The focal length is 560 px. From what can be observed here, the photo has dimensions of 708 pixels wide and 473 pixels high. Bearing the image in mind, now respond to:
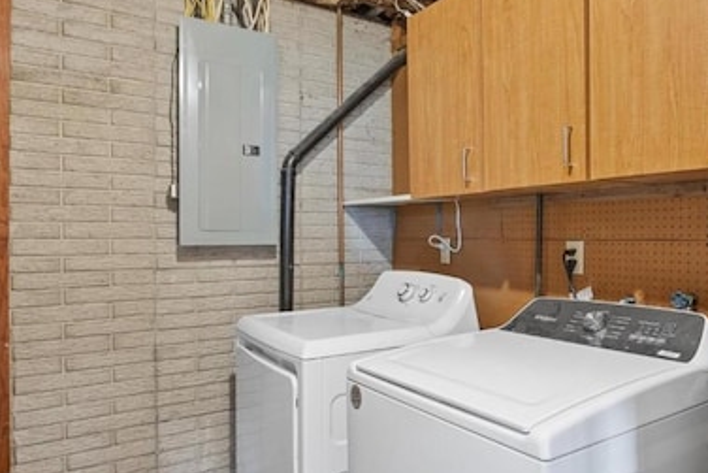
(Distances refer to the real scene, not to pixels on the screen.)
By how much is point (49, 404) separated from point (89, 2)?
1.63 meters

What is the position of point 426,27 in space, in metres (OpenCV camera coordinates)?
(0.30, -0.84, 2.21)

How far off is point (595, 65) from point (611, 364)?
0.82 metres

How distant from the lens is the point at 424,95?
2.23 m

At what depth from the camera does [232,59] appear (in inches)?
104

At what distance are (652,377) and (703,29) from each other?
2.67 ft

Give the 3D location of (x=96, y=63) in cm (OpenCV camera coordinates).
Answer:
(-104, -72, 248)

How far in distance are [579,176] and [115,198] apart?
1.90 metres

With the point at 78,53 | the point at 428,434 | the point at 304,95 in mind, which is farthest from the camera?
the point at 304,95

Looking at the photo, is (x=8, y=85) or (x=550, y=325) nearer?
(x=550, y=325)

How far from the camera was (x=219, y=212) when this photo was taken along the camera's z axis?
2.64 m

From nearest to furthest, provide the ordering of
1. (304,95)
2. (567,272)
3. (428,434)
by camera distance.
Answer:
(428,434) < (567,272) < (304,95)

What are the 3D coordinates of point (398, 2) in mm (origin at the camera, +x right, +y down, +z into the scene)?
(244, -1206, 2873)

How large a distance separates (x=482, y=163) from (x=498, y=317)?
82cm

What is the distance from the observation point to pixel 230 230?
8.72 feet

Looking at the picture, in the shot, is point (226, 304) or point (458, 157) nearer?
point (458, 157)

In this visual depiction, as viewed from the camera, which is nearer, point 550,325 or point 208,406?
point 550,325

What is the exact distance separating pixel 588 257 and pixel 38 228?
213cm

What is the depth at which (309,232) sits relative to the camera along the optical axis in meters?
2.93

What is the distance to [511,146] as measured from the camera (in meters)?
1.79

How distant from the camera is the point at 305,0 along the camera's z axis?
2.89 m

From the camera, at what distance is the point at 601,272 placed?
6.26 feet

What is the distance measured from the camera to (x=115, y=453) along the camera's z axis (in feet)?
8.22
